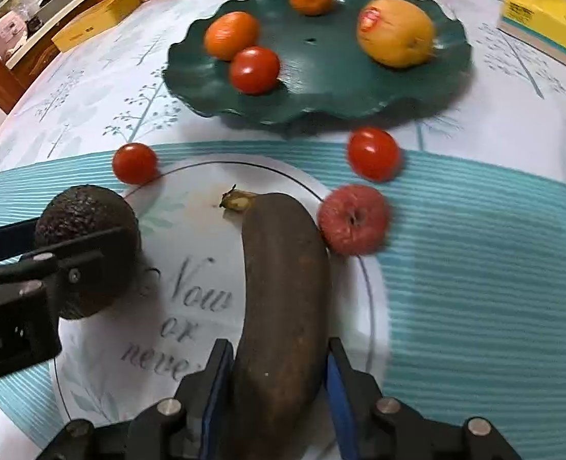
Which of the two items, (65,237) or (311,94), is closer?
(65,237)

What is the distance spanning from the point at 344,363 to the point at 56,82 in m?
0.558

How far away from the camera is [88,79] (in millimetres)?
318

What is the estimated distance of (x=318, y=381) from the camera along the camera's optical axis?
10.3 cm

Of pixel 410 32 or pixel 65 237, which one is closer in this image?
pixel 65 237

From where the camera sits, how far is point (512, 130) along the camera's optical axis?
0.519ft

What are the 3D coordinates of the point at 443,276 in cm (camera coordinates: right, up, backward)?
(7.3, -2.0, -12.9)

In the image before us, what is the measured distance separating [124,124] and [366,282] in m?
0.230

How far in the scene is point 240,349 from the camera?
0.109 m

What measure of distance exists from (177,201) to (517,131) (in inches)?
8.79

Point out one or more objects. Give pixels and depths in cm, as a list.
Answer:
- banana [275, 322]: 10.5 cm

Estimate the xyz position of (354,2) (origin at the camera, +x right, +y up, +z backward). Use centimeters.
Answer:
(7.1, 23.0, -24.6)

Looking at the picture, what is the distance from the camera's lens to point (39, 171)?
24.6 cm

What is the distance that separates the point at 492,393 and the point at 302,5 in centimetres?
32.0

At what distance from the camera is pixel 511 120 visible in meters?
0.161

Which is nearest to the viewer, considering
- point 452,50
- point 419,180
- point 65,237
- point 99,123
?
point 65,237

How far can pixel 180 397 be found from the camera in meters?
0.078

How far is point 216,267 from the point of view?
0.153m
